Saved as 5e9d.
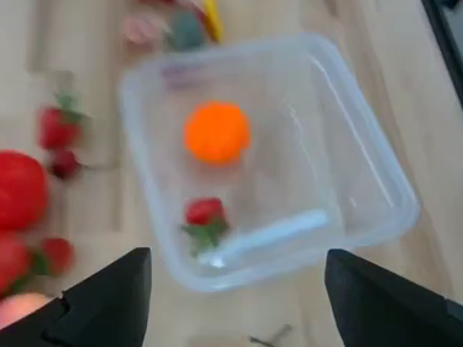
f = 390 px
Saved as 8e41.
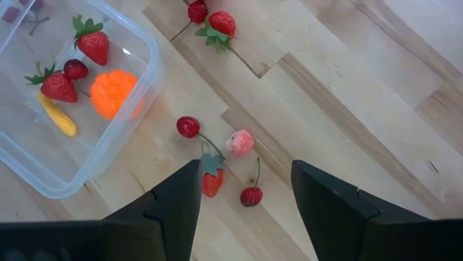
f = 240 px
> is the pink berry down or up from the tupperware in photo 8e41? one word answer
Up
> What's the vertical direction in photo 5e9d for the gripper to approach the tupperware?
Down
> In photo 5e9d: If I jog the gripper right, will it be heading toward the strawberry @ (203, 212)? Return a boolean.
False
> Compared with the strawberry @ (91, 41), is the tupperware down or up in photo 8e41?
Down
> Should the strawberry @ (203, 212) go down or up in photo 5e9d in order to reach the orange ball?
Up
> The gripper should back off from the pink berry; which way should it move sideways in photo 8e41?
Right
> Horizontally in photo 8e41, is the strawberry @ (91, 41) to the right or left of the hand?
Left
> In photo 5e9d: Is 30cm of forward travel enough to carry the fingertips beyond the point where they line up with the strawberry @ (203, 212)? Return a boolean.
True
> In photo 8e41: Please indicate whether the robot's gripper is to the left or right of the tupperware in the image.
Right
